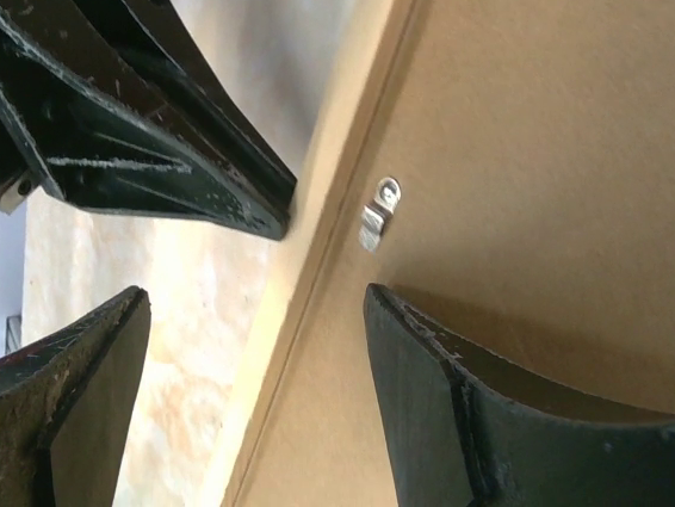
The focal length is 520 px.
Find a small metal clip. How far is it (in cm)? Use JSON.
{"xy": [377, 211], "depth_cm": 15.0}
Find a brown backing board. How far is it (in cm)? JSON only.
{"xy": [574, 131], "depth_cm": 10.8}
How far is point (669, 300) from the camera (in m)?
0.10
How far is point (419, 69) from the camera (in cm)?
13.6
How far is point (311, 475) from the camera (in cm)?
18.2
